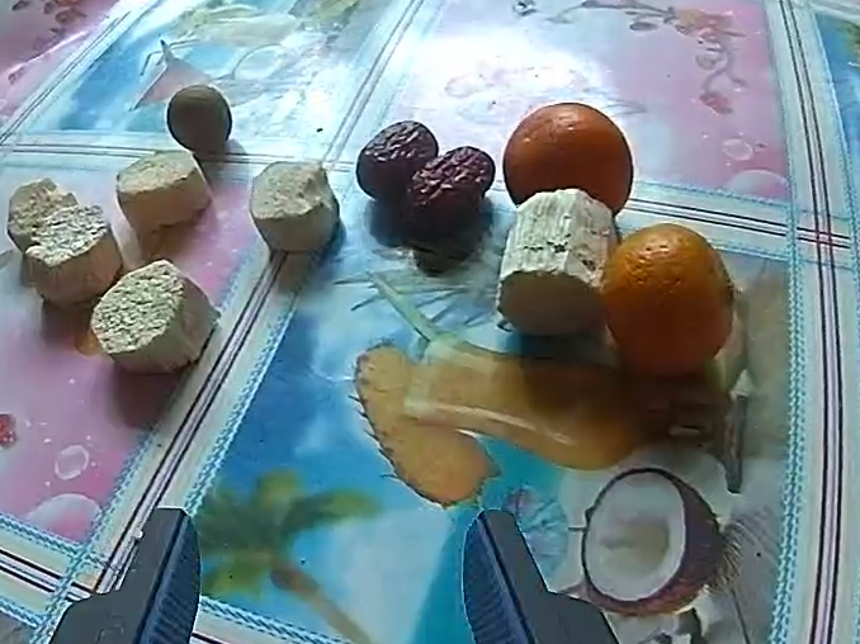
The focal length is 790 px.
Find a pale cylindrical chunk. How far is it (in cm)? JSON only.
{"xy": [553, 261], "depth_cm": 16.8}
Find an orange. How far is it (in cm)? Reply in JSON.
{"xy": [567, 159], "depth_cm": 18.7}
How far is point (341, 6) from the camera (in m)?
0.30
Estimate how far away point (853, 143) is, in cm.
20.3
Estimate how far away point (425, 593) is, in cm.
15.3
